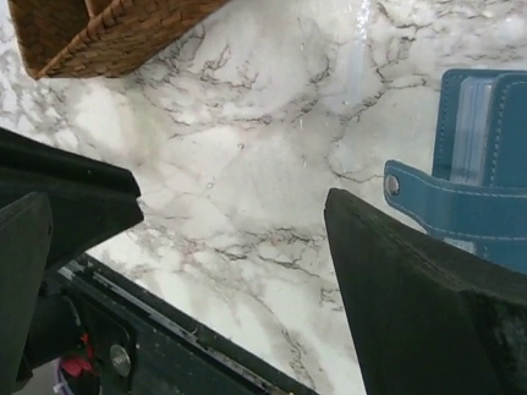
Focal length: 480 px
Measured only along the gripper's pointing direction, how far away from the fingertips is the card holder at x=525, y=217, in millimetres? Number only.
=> 10
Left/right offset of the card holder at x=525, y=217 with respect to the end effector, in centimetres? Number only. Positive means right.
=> +12.5
